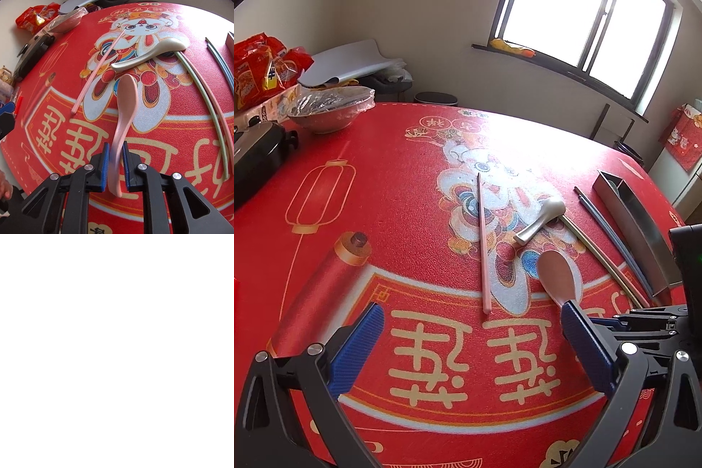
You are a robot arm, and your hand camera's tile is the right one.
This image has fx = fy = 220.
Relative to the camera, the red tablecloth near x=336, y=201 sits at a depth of 25.1 centimeters.
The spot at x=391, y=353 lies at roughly 15.9 centimeters from the camera.
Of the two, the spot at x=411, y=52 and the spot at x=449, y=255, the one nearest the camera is the spot at x=449, y=255.
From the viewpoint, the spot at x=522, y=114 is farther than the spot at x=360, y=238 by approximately 102.6 centimeters.
